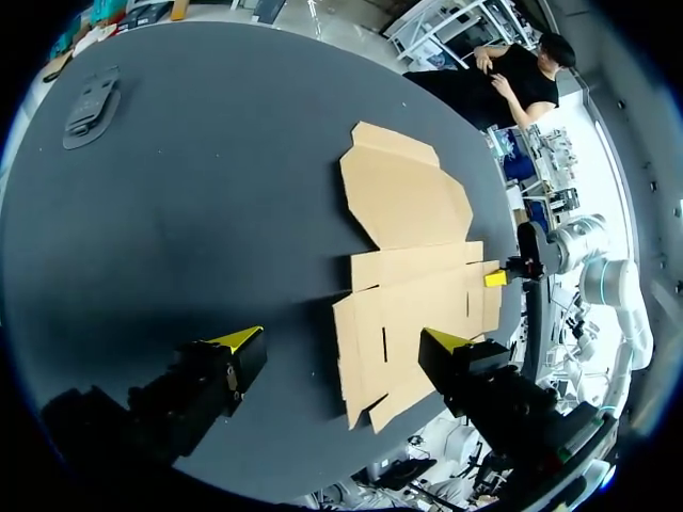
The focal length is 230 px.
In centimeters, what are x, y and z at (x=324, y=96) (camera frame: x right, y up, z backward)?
(-2.5, 20.8, -25.3)

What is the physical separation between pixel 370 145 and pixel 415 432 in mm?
426

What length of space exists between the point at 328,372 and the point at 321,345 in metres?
0.03

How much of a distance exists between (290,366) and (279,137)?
0.23m

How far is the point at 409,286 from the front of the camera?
271 millimetres

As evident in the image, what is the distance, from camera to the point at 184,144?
0.509ft

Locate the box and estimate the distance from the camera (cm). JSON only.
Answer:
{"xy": [411, 277], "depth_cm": 27.4}

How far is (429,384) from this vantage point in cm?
26.3

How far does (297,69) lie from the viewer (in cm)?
23.7

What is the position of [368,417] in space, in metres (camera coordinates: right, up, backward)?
(0.030, -0.197, -0.211)

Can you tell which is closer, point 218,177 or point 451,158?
point 218,177

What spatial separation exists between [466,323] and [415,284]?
0.526ft

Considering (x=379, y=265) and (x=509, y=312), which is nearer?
(x=379, y=265)

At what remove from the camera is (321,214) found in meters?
0.22

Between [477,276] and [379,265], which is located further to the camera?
[477,276]

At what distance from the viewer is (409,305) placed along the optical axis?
26.6cm

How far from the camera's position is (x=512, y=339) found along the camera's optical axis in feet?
5.29

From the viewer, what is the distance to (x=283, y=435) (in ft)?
0.52
